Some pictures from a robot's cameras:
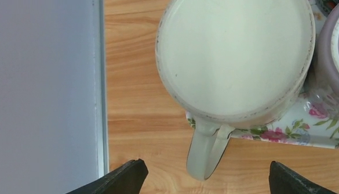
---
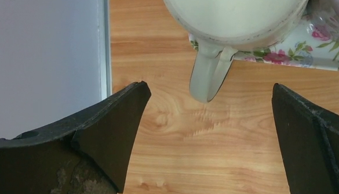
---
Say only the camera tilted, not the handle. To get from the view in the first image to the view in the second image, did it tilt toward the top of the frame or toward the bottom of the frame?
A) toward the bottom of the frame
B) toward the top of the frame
A
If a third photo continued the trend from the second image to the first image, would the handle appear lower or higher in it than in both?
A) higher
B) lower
B
